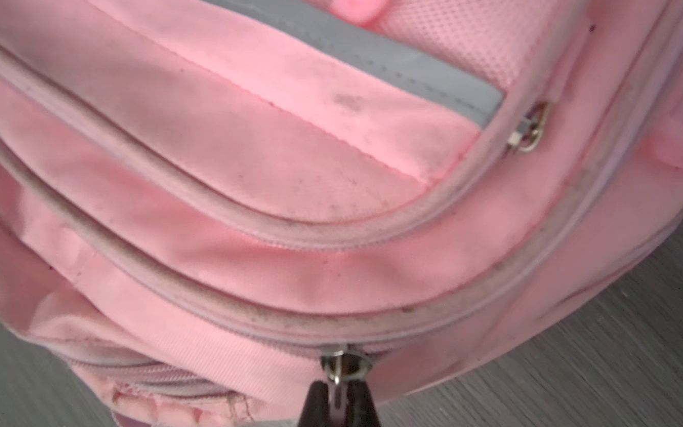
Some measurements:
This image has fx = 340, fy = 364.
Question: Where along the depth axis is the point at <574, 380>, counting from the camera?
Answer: 17.7 centimetres.

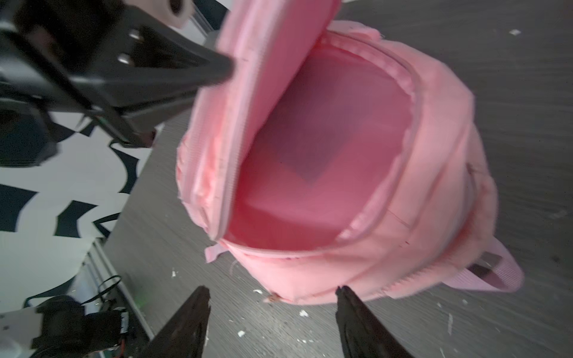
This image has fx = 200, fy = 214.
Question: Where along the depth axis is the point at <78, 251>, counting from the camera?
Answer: 58.7 centimetres.

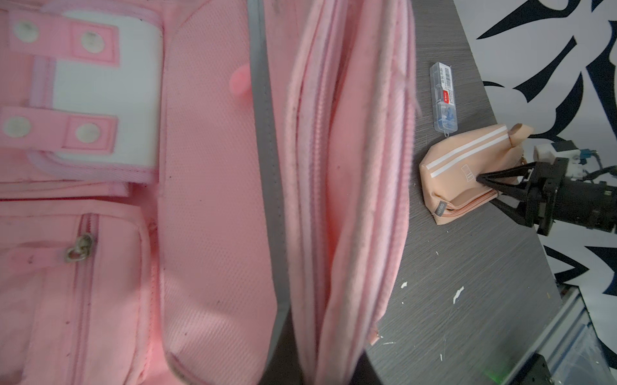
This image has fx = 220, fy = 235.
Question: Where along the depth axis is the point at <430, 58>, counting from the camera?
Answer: 41.1 centimetres.

